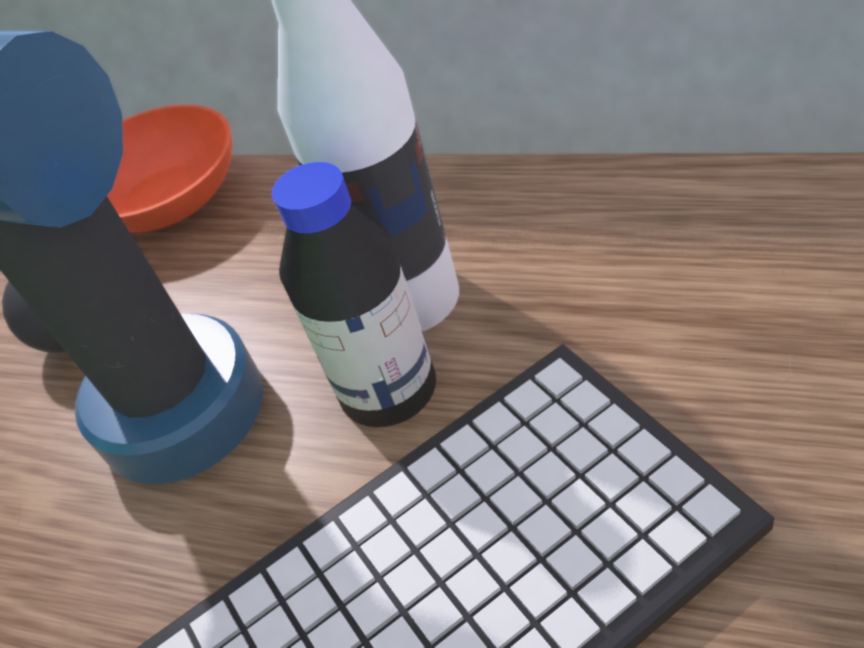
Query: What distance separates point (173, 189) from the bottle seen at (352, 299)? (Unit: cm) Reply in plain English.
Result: Measured point to point, point (173, 189) and the bottle seen at (352, 299) are 29.5 cm apart.
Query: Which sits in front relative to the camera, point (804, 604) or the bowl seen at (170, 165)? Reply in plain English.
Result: Between point (804, 604) and the bowl seen at (170, 165), the lens is nearest to point (804, 604).
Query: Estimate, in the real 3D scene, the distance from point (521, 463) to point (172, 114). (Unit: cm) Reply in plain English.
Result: The Euclidean distance from point (521, 463) to point (172, 114) measures 39.2 cm.
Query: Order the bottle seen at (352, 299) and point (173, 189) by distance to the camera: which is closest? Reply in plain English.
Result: Of the bottle seen at (352, 299) and point (173, 189), the shallower in depth is the bottle seen at (352, 299).
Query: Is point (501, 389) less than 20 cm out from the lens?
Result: no
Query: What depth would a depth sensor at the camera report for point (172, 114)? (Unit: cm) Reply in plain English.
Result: The z-distance from the camera to point (172, 114) is 61.7 cm.
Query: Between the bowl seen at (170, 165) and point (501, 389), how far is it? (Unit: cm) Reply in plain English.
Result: Measured point to point, point (501, 389) and the bowl seen at (170, 165) are 34.1 cm apart.
